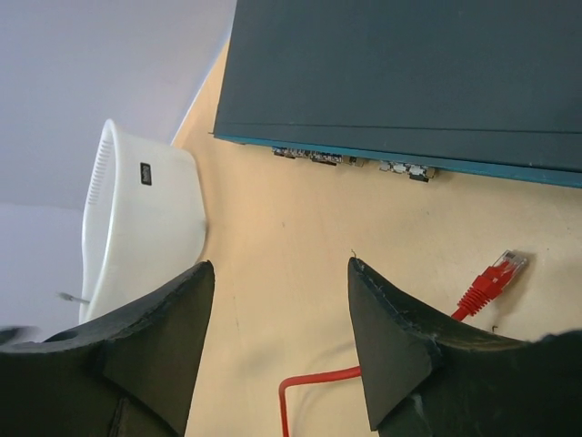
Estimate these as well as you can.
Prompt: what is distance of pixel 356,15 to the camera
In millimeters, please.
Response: About 263 mm

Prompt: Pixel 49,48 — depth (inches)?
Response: About 21.8 in

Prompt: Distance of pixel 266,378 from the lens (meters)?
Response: About 0.388 m

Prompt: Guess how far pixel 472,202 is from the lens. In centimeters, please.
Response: About 22.3 cm

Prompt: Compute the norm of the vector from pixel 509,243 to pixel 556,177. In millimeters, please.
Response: About 61 mm

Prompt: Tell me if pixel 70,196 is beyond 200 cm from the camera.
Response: No

